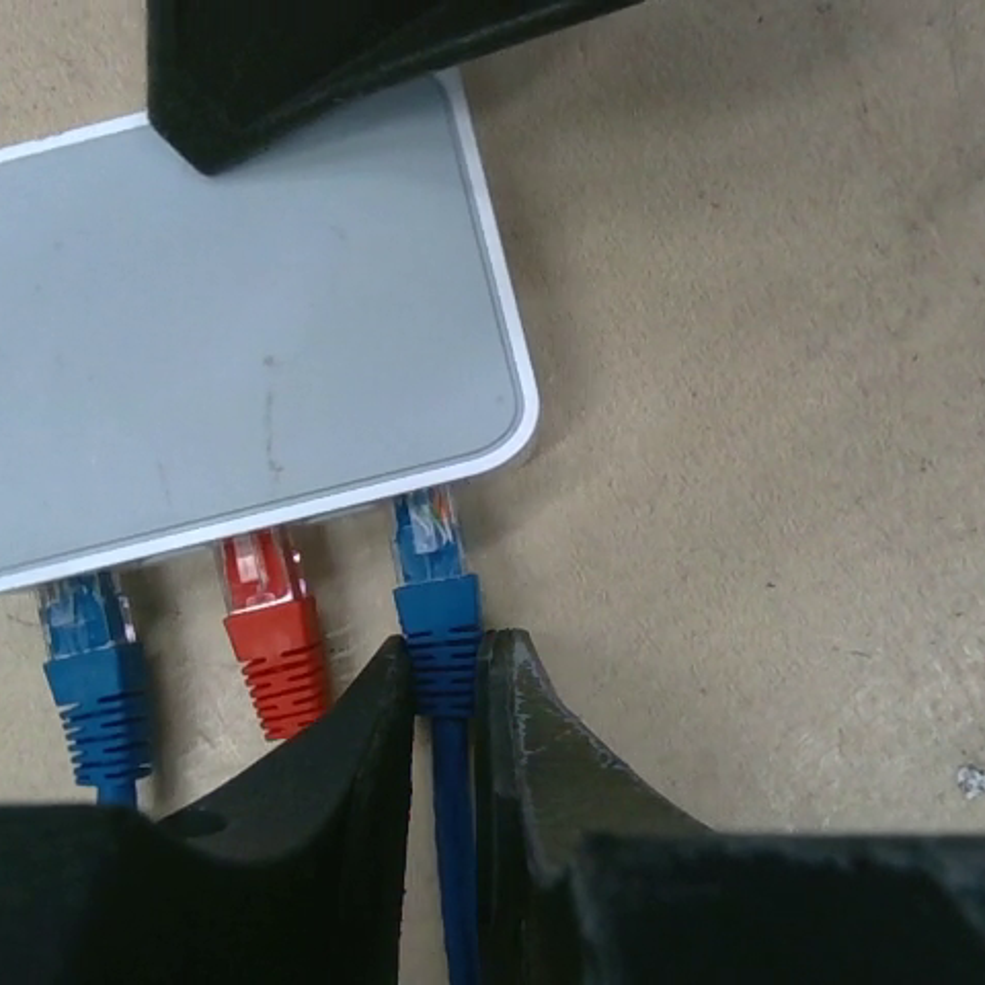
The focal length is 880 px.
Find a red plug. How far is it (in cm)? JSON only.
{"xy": [273, 614], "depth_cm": 13.9}
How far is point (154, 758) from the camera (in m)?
0.15
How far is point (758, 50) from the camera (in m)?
0.16
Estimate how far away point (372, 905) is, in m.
0.09
